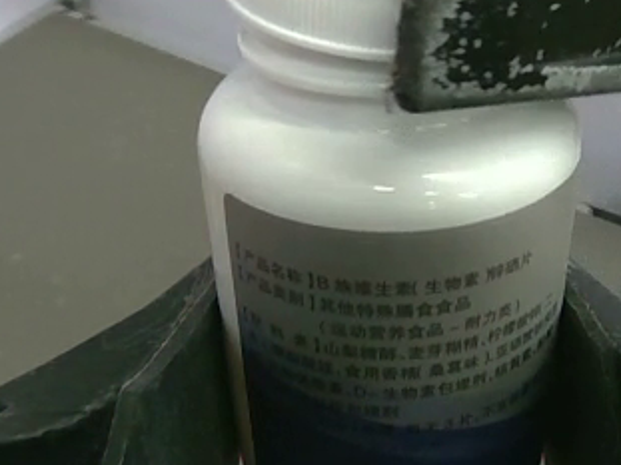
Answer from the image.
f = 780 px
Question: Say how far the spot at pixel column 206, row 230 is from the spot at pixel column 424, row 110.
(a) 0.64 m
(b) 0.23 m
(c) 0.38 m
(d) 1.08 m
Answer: a

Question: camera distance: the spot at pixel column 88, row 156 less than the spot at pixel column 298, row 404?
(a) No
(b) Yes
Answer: a

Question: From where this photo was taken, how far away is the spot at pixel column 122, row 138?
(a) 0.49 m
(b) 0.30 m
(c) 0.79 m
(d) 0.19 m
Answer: c

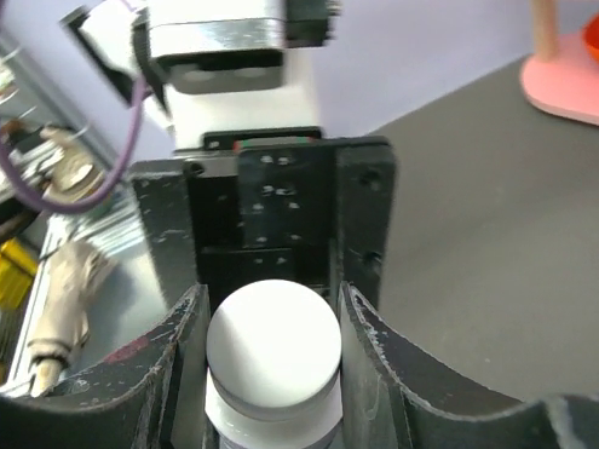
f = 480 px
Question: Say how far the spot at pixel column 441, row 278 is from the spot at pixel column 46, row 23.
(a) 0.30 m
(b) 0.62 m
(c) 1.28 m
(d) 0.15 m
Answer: b

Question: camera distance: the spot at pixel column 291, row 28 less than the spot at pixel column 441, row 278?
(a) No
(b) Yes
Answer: b

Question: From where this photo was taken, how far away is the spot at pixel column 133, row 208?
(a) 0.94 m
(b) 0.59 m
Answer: a

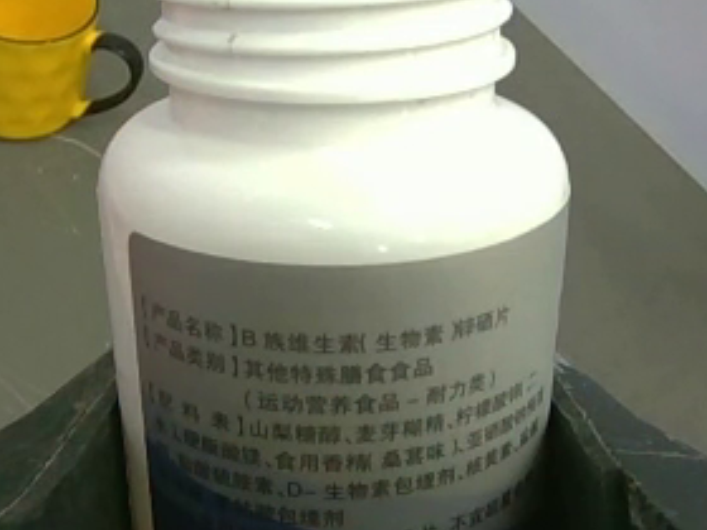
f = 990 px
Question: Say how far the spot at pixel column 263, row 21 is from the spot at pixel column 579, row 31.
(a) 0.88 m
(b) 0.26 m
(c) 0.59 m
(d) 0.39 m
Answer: a

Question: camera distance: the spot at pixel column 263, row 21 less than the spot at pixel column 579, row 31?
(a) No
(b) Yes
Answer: b

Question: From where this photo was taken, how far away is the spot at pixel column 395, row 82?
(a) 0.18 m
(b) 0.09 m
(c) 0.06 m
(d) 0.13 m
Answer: b

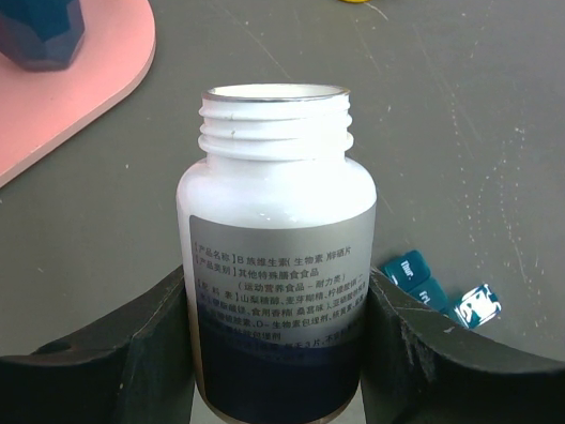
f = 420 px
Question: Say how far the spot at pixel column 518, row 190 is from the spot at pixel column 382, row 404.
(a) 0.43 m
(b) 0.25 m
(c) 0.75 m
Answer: a

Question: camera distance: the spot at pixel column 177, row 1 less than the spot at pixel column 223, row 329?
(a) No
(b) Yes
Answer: a

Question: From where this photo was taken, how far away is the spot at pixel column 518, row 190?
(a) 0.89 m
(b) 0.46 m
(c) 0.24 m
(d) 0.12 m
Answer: b

